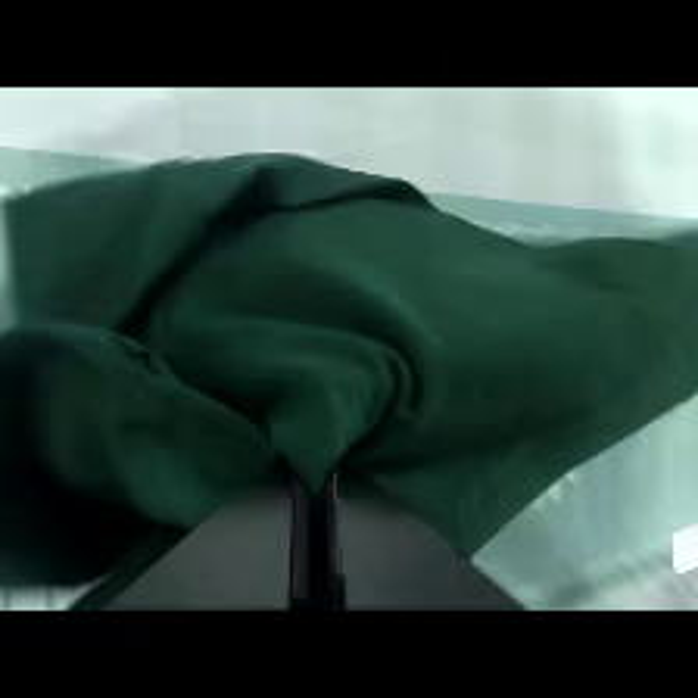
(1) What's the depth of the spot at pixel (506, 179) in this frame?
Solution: About 46.9 centimeters
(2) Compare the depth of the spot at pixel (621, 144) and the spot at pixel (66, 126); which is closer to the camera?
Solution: The spot at pixel (66, 126)
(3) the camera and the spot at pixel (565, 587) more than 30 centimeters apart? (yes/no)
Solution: Yes
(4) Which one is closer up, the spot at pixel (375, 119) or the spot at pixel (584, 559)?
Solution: The spot at pixel (375, 119)
